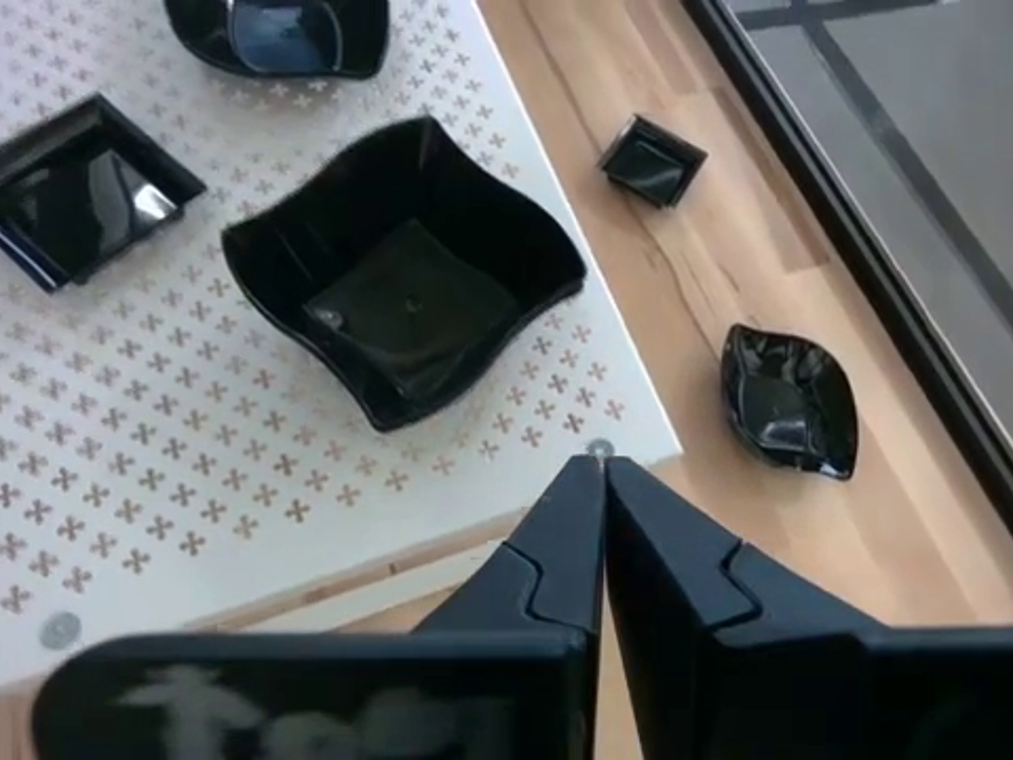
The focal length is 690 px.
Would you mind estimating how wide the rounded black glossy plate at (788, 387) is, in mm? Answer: 83mm
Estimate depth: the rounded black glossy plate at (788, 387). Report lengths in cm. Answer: 41.6cm
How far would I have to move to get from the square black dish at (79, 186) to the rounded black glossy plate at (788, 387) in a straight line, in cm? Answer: 36.4cm
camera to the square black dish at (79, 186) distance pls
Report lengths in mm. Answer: 240mm
